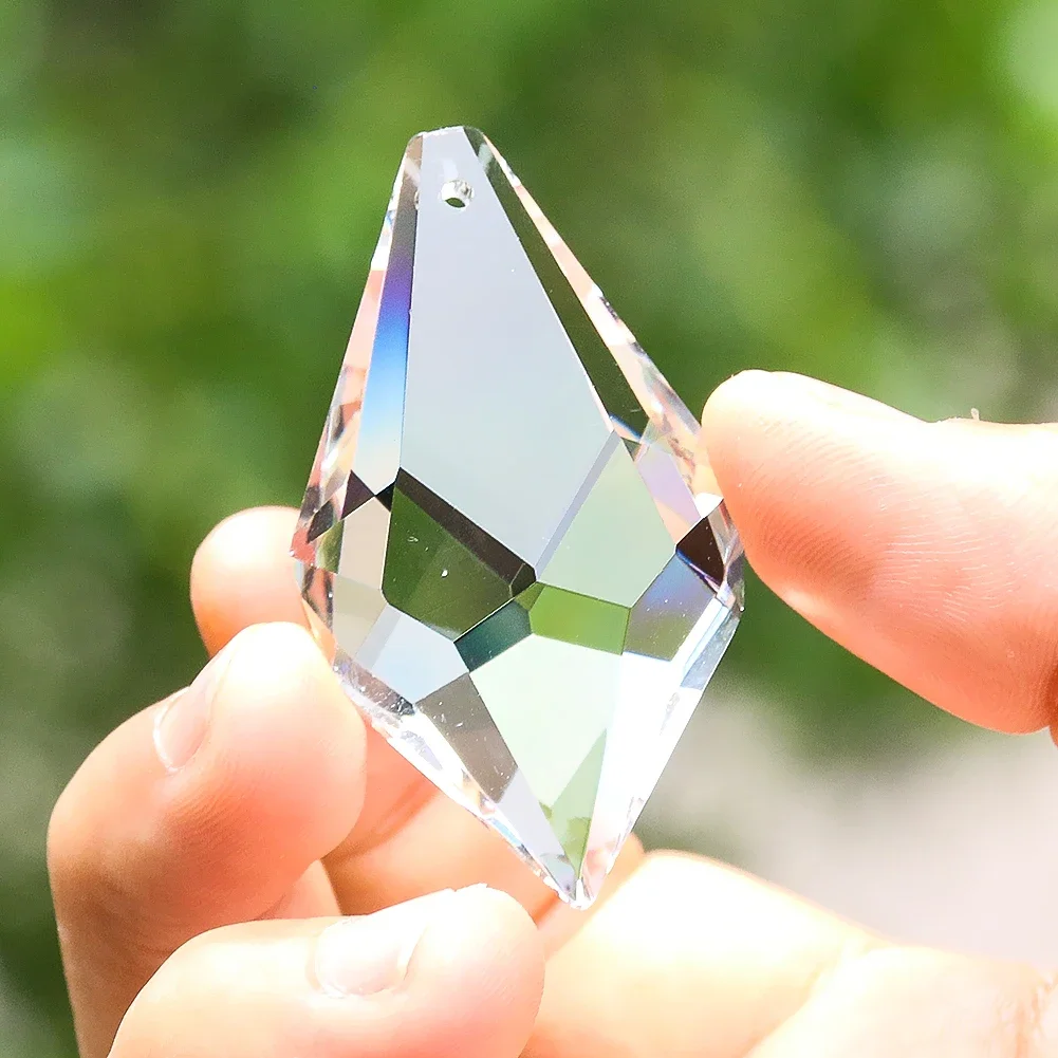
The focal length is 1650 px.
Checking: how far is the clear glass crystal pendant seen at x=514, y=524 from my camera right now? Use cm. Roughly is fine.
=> Its depth is about 12 cm.
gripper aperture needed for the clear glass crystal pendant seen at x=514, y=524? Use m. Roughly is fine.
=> Roughly 0.03 m.
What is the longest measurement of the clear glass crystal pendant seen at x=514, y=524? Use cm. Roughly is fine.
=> About 6 cm, I think.
